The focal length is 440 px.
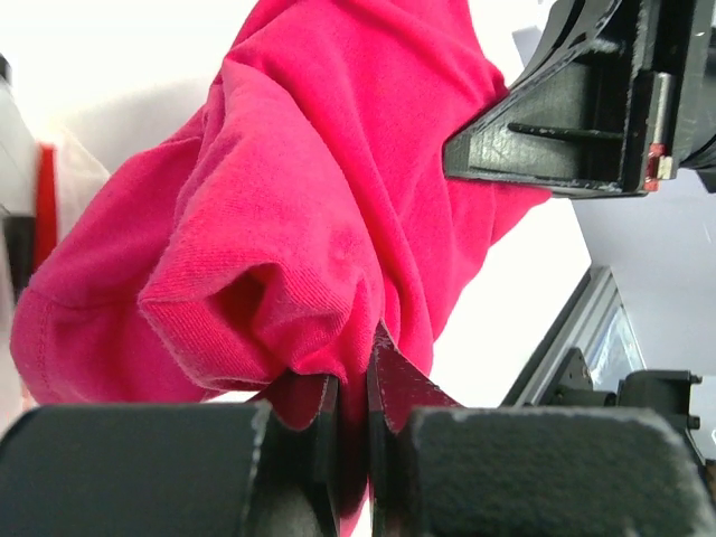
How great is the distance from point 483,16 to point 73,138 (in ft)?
1.545

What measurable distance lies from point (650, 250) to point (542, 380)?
0.316 meters

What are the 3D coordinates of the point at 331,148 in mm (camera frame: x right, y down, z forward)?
(-9, -38, 132)

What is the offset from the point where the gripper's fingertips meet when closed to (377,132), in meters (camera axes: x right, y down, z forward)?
(0.008, -0.068, 0.007)

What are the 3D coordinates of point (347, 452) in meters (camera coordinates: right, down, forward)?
(-0.003, 0.038, 0.095)

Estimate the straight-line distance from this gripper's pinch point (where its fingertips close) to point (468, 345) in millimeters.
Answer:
308

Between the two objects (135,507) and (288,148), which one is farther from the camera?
(288,148)

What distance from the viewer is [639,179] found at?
182 millimetres

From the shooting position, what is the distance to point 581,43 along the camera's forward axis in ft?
0.597

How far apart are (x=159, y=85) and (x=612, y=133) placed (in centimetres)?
25.0

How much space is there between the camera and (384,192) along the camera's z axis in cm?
13.6

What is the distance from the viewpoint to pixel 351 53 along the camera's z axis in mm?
152

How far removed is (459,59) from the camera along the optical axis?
17.0 cm

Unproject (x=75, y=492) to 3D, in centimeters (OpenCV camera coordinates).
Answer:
(-2.0, 1.5, 3.0)

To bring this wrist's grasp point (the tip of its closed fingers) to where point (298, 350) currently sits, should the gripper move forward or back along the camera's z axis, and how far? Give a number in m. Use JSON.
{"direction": "back", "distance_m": 0.055}

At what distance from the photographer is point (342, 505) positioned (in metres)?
0.094

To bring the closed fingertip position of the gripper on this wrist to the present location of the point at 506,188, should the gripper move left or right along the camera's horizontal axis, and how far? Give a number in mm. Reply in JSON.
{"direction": "right", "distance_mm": 68}

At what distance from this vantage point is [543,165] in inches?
7.56

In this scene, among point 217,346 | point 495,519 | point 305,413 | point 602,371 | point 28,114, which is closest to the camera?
point 495,519

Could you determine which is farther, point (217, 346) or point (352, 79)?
point (352, 79)

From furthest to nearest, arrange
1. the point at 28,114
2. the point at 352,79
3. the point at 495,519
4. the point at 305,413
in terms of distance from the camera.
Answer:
the point at 28,114
the point at 352,79
the point at 305,413
the point at 495,519

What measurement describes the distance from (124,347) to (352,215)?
0.081 meters

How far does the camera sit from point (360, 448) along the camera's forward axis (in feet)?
0.315

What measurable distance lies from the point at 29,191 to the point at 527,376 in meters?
0.488

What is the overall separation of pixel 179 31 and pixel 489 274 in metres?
0.358

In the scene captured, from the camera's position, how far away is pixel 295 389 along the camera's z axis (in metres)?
0.085

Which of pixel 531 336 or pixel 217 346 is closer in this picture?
pixel 217 346
